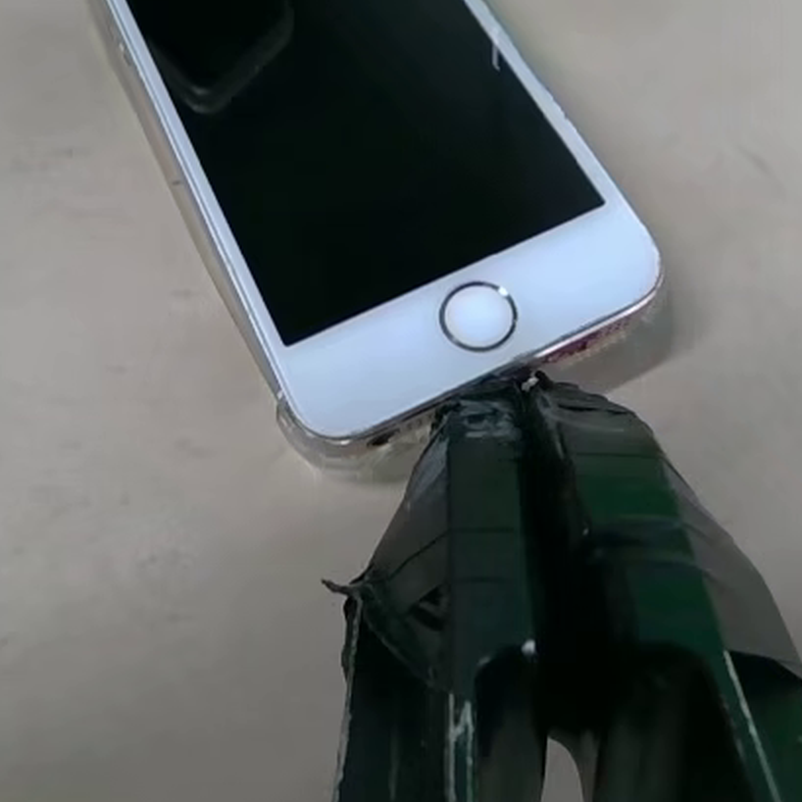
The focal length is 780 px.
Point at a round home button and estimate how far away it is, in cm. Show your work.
Pixel: (479, 310)
Edges: (440, 316), (516, 316)
Apparent span = 516 − 440 = 76 px
Physical span ≈ 1.1 cm
Distance = focal length × physical span ÷ apparent span = 780 × 1.1 ÷ 76 = 11.3 cm
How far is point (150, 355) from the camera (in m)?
0.112
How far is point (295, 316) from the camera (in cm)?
10.8
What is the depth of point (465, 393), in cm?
10.4
